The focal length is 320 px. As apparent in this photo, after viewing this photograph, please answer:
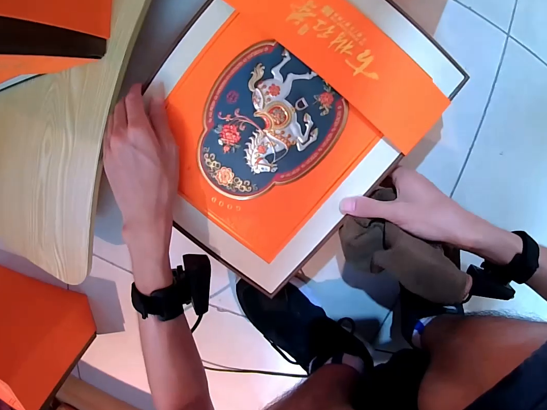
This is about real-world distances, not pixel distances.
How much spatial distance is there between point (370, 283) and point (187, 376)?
314 millimetres

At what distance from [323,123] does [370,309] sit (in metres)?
0.34

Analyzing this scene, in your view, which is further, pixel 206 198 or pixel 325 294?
pixel 325 294

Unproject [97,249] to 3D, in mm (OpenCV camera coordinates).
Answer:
(-330, 84, 523)

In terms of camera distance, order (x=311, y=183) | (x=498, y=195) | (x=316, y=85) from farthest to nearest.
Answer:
(x=498, y=195), (x=311, y=183), (x=316, y=85)

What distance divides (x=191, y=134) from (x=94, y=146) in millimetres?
127

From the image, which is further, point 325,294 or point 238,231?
point 325,294

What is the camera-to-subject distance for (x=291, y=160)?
1.082ft

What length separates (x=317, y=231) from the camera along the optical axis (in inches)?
13.92

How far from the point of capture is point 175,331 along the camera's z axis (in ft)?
1.04

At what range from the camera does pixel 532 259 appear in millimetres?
240

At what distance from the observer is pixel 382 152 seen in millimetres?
317

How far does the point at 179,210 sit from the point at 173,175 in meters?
0.06

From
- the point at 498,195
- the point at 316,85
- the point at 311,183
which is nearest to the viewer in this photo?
the point at 316,85

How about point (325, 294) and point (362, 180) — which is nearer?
point (362, 180)

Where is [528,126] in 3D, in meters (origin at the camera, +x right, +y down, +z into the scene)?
(0.410, -0.124, 0.379)

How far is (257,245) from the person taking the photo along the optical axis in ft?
1.20

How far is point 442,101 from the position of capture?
0.29 meters

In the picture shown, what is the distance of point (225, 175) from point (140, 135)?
0.10m

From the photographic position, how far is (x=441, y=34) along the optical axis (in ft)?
1.18

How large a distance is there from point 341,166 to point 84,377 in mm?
822

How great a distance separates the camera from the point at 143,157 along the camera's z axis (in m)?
0.29

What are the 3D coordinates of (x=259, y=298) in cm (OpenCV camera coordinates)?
(-2.2, 13.4, 44.5)
